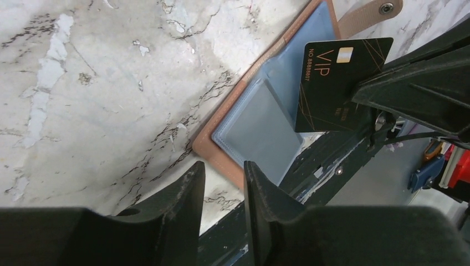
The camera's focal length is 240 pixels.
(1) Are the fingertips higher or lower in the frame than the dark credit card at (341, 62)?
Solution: Lower.
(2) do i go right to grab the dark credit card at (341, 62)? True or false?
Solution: True
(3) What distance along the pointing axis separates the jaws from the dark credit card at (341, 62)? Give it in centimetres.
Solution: Roughly 5.8 centimetres.
